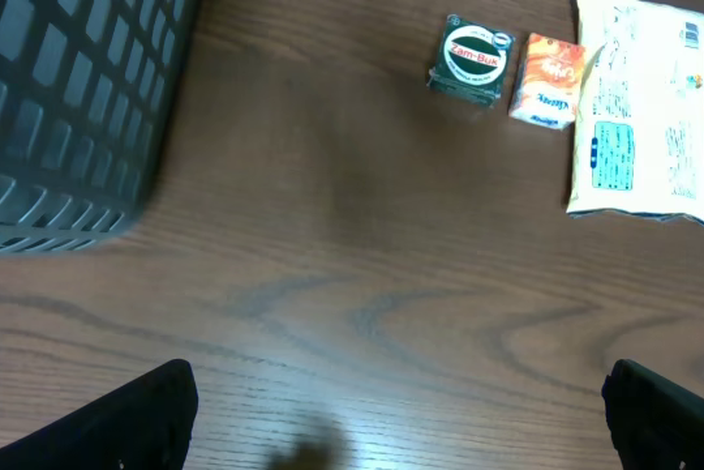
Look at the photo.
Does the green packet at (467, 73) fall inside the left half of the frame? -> no
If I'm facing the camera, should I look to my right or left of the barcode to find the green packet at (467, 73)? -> right
